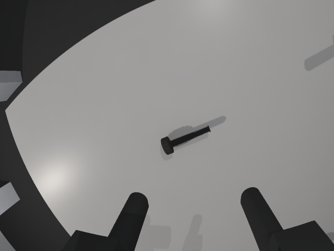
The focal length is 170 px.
Query: Can you see whether point [315, 202] or point [42, 193] is farther from the camera? Answer in a sentence.
Result: Seen from the camera, of point [315, 202] and point [42, 193] the further one is point [42, 193].
Query: Range to point [227, 115]? Answer in m. Answer in a sentence.
Result: The camera's distance to point [227, 115] comes out to 0.227 meters.
Query: How far into the scene is the bolt at [170, 145], counting from the camera? Answer in m. Answer in a sentence.
Result: Seen from the camera, the bolt at [170, 145] lies at a depth of 0.228 meters.
Query: Distance from camera: which is greater, point [172, 133] or point [57, 212]? Answer in a sentence.
Result: Depth comparison of point [172, 133] and point [57, 212]: the farther is point [57, 212].
Query: Depth to point [98, 160], please. Answer in m. Answer in a sentence.
Result: In camera coordinates, point [98, 160] has a depth of 0.266 meters.
Query: How far away from the viewer does point [58, 2] sit? Answer in m. Answer in a sentence.
Result: Point [58, 2] is at a depth of 0.931 meters.
Query: how far is it point [172, 133] to the bolt at [170, 145]
Answer in m. Answer in a sentence.
Result: In the real scene, point [172, 133] and the bolt at [170, 145] are separated by 0.021 meters, point to point.
